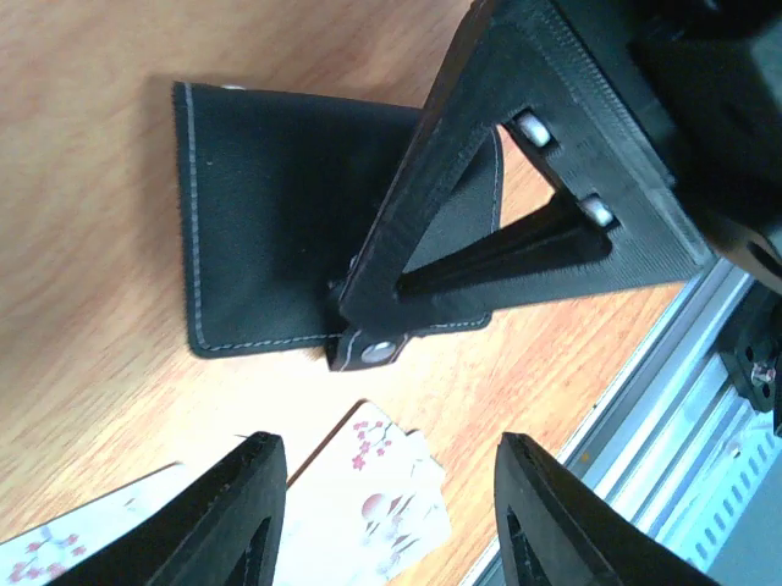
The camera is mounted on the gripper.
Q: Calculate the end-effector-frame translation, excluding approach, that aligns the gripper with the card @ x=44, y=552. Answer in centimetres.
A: left 10.0 cm, down 5.6 cm
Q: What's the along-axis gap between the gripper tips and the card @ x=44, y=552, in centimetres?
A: approximately 1.8 cm
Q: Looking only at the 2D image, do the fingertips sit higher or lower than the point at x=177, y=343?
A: lower
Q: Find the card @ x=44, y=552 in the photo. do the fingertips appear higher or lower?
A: higher
